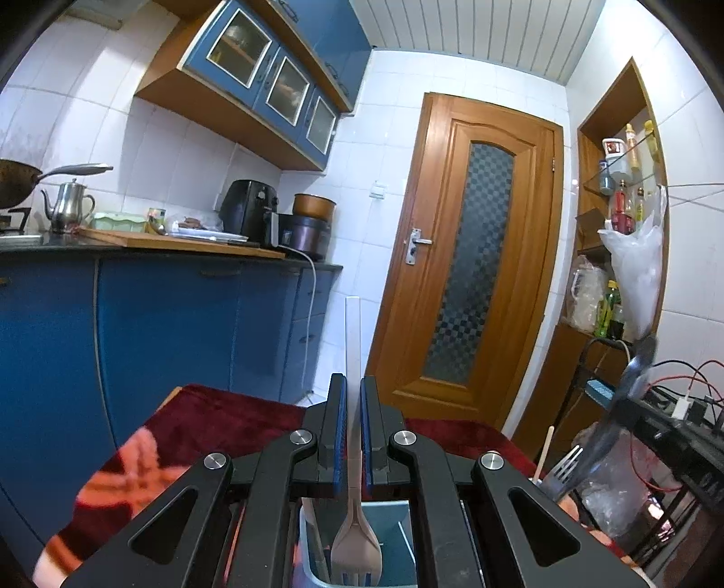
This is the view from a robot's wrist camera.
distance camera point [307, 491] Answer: Somewhere near 2.6 inches.
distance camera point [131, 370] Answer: Somewhere near 18.4 inches.
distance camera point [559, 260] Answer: Somewhere near 46.0 inches.
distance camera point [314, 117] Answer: Somewhere near 46.3 inches.
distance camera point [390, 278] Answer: Somewhere near 54.7 inches.
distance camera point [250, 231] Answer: Somewhere near 40.2 inches.
